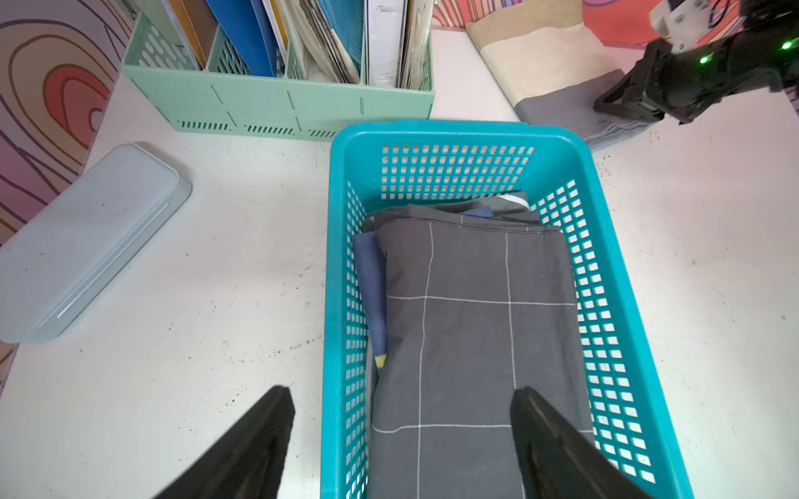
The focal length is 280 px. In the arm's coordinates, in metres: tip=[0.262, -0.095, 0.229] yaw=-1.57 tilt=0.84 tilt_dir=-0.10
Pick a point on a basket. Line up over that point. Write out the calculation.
Basket: at (458, 130)
Spot straight below the gripper: (381, 378)
Offset right in the image ≈ 0.071 m
Offset up in the image ≈ 0.213 m
Image right, in the arm's axes = (cos(yaw), sin(yaw)) = (cos(-1.57), sin(-1.57)) = (0.001, -1.000)
Image up, in the arm's axes = (-sin(yaw), cos(yaw)) = (1.000, 0.001)
Move = offset right · image right + offset up · image up = 0.071 · (0.001, -1.000) + 0.213 · (1.000, 0.001) = (0.213, -0.071) m
Goal = tip + move = (0.262, -0.095) + (0.213, -0.071) = (0.475, -0.166) m
Length of the move = √(0.213² + (-0.071)²) = 0.225 m
Lined up to begin with (within 0.02 m)? 0.225 ≥ 0.02, so no
